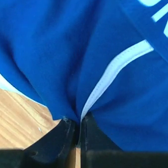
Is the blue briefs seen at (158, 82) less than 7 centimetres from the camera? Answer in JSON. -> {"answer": false}
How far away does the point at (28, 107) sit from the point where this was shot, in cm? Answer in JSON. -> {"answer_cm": 19.3}
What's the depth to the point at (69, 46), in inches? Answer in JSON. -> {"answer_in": 6.2}
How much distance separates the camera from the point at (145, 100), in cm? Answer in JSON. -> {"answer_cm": 16.9}
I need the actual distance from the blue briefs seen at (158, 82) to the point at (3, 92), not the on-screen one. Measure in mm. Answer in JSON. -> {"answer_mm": 133}
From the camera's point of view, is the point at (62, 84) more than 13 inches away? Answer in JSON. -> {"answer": false}
